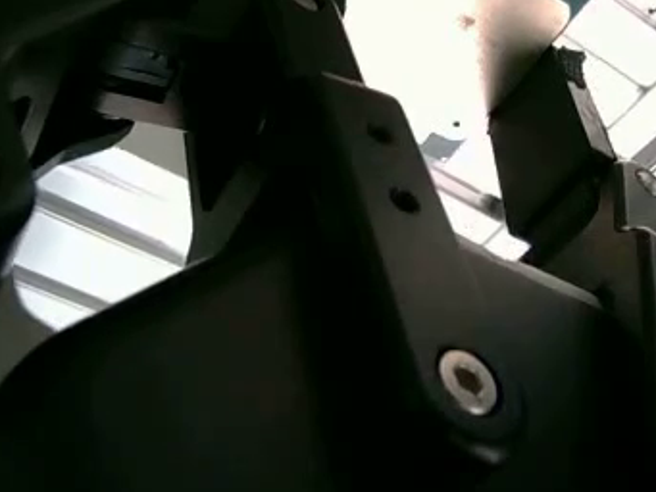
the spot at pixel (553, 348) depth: 9cm
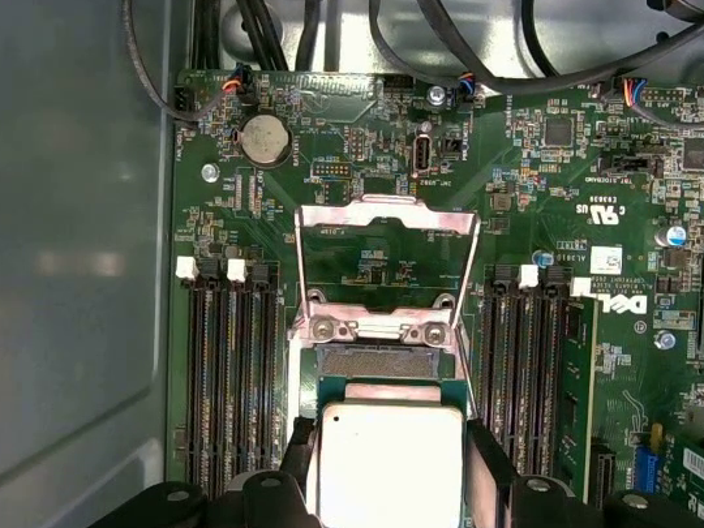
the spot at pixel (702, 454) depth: 18cm
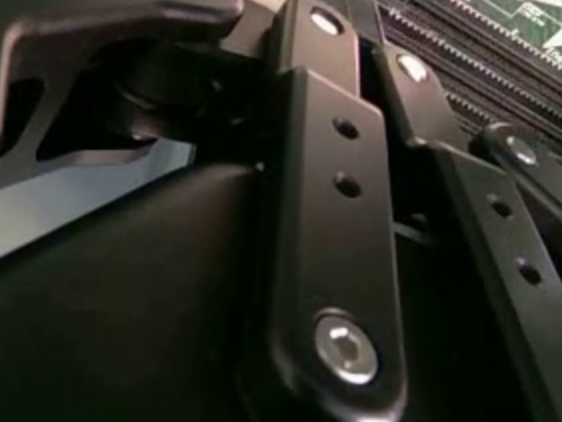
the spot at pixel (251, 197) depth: 9cm
